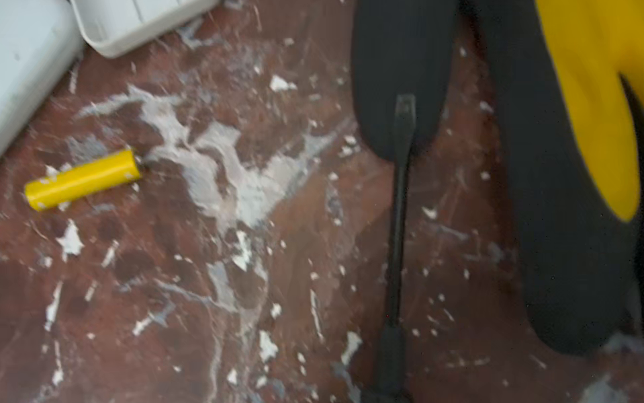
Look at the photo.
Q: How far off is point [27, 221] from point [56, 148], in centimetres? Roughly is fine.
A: 3 cm
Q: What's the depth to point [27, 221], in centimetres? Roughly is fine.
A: 16 cm
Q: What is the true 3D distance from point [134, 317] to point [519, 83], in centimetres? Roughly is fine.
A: 14 cm
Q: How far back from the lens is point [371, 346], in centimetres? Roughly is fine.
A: 15 cm
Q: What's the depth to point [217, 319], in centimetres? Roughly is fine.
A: 15 cm
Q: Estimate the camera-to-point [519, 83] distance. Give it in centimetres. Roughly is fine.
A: 14 cm
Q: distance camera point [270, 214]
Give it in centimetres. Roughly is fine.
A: 16 cm
